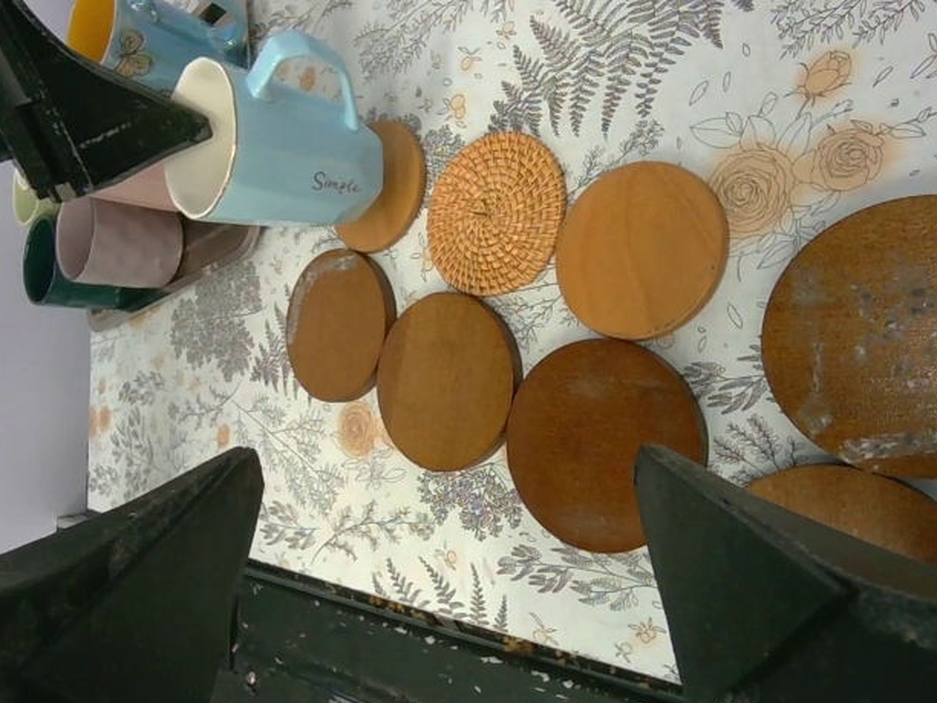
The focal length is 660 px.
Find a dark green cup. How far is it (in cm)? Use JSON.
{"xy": [49, 290], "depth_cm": 62.8}
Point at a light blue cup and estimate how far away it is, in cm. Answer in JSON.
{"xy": [288, 164], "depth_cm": 36.6}
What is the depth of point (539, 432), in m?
0.36
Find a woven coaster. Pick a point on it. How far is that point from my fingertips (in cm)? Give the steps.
Where the fingertips would meet: pixel (446, 456), depth ≈ 14.9 cm
Woven coaster: pixel (495, 213), depth ≈ 39.1 cm
Forward = object depth - fingertip depth = 39.1 - 14.9 = 24.2 cm
Right of the fingertips ≈ 2.7 cm
Down from the fingertips ≈ -11.3 cm
Total distance = √(forward² + right² + down²) = √(24.2² + 2.7² + (-11.3)²) = 26.8 cm
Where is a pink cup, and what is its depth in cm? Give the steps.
Position in the image: (117, 238)
Opposite edges: (57, 237), (180, 249)
Apparent size = √((180 - 57)² + (249 - 237)²) = 124 px
Actual size ≈ 11.7 cm
Distance from the camera = focal length × actual size / apparent size = 660 × 11.7 / 124 = 62.3 cm
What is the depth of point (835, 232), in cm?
27.1
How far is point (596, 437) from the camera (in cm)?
33.9
